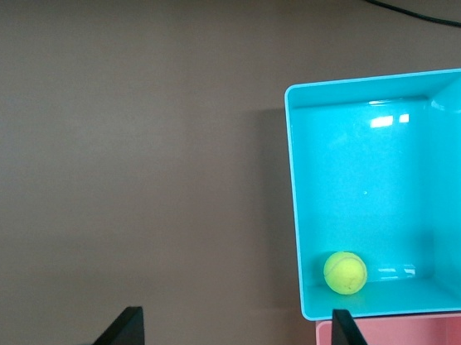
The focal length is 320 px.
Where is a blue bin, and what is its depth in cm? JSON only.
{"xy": [381, 146], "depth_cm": 51.4}
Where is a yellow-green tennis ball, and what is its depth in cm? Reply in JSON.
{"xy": [345, 269], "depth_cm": 48.2}
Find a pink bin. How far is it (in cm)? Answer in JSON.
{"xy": [453, 339], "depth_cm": 52.4}
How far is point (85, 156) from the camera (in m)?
0.54
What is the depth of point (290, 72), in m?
0.51
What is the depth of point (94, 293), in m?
0.56
